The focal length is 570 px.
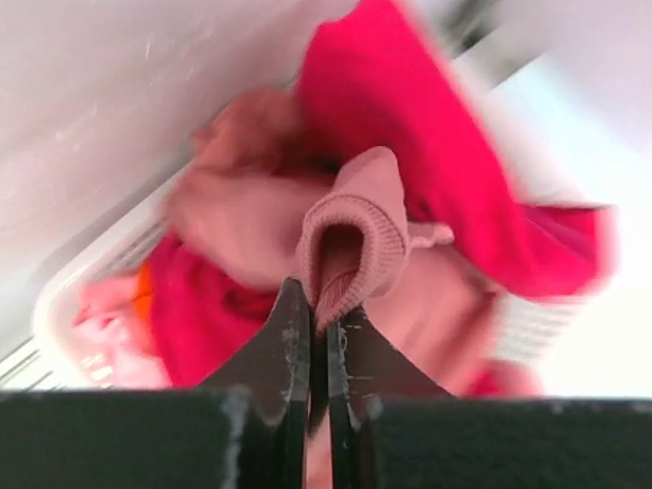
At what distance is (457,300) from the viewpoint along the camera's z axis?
340 mm

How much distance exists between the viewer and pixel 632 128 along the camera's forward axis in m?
0.473

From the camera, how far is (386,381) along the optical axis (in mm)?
85

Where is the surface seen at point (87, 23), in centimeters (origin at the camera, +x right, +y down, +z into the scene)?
(-8.7, -8.1, 20.4)

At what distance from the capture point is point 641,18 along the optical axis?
15.49 inches

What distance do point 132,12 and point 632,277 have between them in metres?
0.448

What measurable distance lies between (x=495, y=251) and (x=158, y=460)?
31.4 cm

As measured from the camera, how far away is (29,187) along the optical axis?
0.277m

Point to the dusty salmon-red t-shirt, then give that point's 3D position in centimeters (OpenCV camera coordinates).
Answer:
(352, 229), at (0.6, -0.4, 12.4)

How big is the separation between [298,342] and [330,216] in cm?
3.1

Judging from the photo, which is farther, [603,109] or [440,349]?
[603,109]

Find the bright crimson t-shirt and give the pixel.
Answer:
(424, 120)

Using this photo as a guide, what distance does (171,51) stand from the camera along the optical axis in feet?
0.845

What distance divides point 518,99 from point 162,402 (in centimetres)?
51.6

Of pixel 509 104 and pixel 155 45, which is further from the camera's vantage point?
pixel 509 104

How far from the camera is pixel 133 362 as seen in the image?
14.06 inches

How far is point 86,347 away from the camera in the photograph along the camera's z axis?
365 millimetres

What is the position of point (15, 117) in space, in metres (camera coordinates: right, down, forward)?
(-0.124, -0.051, 0.224)

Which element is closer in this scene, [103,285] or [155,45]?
[155,45]
